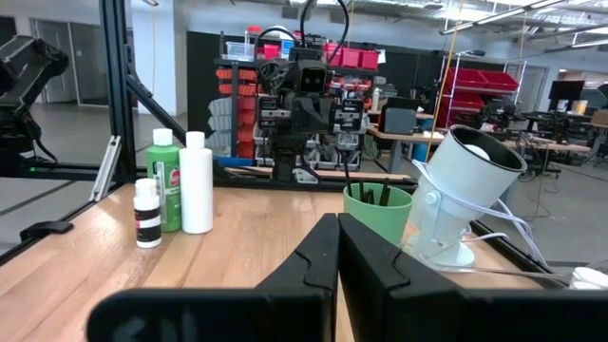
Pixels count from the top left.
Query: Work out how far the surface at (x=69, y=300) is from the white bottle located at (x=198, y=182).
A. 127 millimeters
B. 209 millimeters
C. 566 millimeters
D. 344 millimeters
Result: B
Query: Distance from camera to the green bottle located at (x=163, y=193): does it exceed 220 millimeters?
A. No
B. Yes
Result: B
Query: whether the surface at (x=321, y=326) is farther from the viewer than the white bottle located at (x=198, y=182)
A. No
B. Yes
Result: A
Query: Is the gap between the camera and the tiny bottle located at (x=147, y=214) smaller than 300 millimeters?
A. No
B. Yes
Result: A
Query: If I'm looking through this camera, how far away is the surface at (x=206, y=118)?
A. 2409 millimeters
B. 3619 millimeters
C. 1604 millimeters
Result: B
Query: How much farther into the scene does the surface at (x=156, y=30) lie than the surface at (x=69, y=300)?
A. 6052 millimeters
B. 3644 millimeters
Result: B
